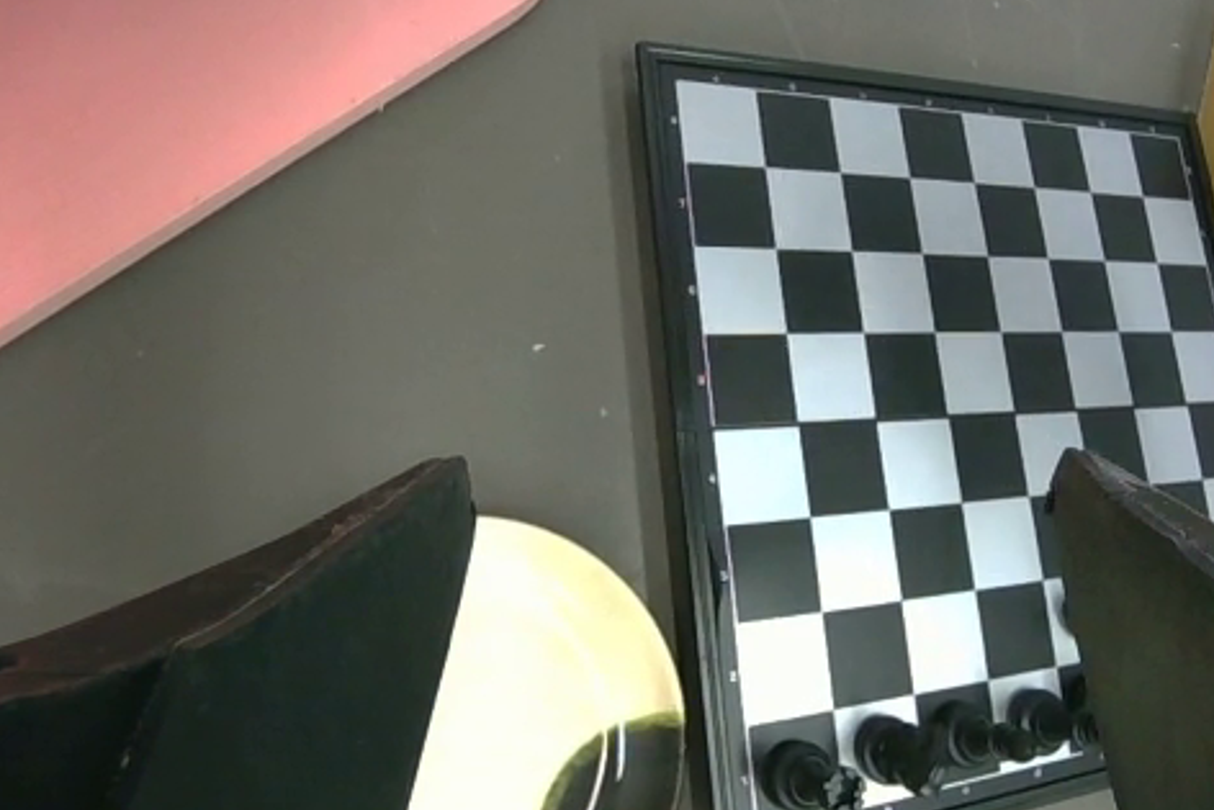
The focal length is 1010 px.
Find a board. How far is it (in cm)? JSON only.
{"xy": [934, 286], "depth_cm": 43.5}
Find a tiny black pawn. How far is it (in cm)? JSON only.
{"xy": [901, 754], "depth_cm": 35.2}
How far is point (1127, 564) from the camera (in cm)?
11.7
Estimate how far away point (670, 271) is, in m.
0.386
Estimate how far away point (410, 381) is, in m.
0.353
